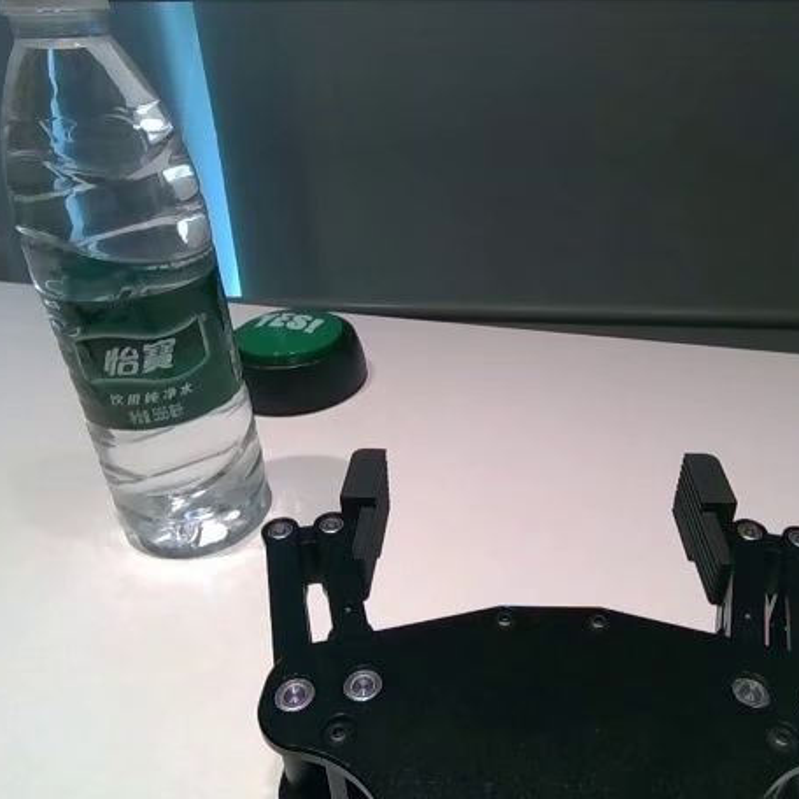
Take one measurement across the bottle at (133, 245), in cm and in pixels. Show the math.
Physical span ≈ 6.2 cm
Edges: (31, 275), (210, 224)
Span in the image = √((210 − 31)² + (275 − 224)²) = 186 px
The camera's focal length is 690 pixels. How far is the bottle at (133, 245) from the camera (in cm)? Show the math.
Distance = focal length × physical span / span in the image = 690 × 6.2 / 186 = 23.0 cm
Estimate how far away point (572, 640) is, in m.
0.109
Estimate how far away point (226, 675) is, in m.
0.248
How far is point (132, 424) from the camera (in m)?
0.261
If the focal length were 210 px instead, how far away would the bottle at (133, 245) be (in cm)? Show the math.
Distance = focal length × physical span / span in the image = 210 × 6.2 / 186 = 7.0 cm
